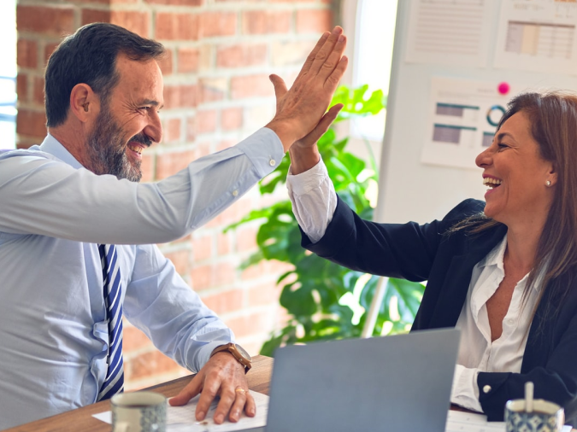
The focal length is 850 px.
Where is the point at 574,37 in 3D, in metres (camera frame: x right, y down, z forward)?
(0.78, -0.49, 2.32)

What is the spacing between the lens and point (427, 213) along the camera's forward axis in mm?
2569

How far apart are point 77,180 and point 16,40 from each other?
4.70 feet

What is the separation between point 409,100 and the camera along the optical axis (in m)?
2.56

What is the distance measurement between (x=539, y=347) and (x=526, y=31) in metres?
1.12

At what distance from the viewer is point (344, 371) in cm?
110

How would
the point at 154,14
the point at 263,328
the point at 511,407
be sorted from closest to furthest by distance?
the point at 511,407, the point at 154,14, the point at 263,328

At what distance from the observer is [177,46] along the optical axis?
2626 mm

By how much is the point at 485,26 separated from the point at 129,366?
1.50m

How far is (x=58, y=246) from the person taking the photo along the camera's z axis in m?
1.57

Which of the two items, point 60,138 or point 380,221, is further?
point 380,221

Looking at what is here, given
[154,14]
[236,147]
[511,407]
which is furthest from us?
[154,14]

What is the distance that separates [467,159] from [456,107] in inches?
6.2

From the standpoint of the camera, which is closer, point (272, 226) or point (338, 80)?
point (338, 80)

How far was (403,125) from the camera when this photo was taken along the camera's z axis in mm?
2583

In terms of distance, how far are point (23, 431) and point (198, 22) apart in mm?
1703

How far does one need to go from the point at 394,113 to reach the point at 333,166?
0.39 metres

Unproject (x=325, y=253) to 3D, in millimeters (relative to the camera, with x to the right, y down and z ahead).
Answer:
(82, 83, 1884)

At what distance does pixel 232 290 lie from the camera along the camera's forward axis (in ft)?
10.6

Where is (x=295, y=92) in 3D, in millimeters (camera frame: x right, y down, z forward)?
(13, -234, 1610)

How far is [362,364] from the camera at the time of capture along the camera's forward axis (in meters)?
1.11

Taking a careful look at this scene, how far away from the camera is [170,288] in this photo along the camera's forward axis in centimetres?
181

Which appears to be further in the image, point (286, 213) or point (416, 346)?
point (286, 213)
